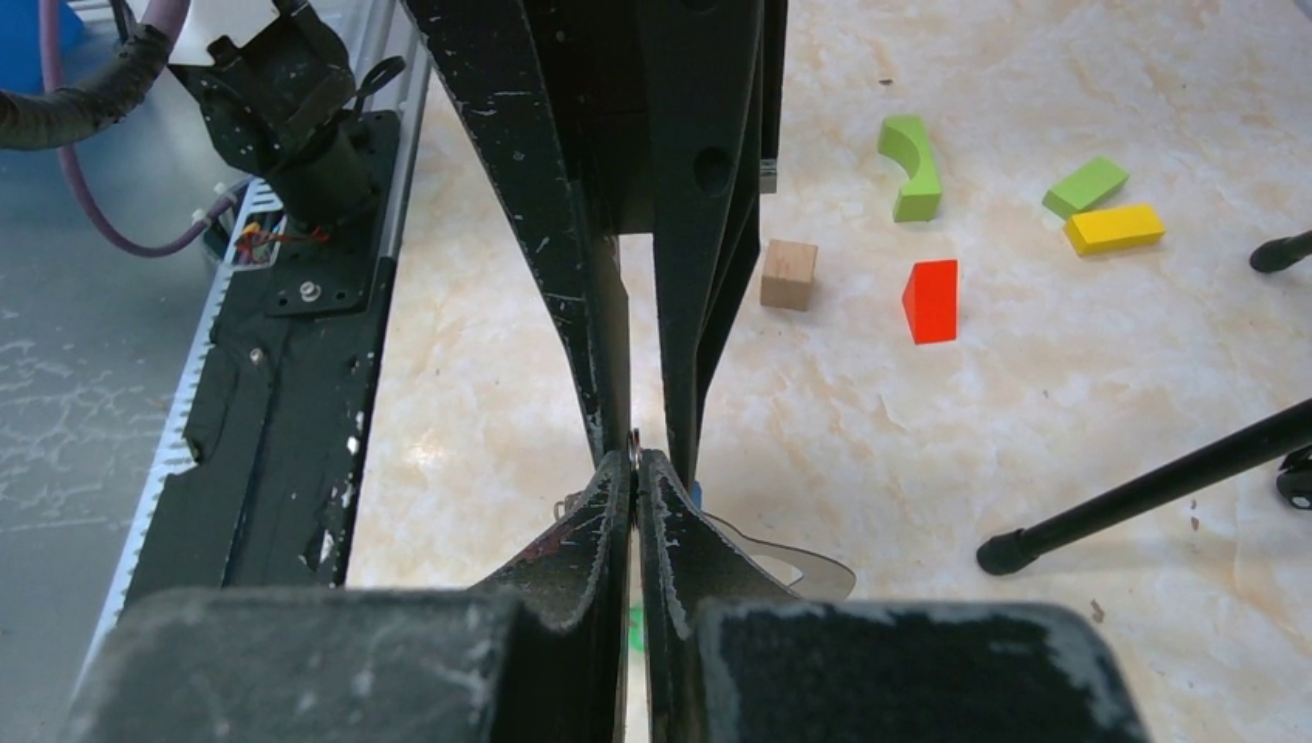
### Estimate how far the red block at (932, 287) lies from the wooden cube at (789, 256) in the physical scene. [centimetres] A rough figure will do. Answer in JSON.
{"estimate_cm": 8}

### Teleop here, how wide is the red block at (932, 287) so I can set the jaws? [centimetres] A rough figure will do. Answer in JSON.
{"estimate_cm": 3}

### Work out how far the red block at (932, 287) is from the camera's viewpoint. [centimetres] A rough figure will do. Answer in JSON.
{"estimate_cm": 39}

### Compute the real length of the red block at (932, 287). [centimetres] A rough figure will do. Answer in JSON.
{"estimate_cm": 5}

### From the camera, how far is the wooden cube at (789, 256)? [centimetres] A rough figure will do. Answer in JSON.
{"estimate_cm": 41}

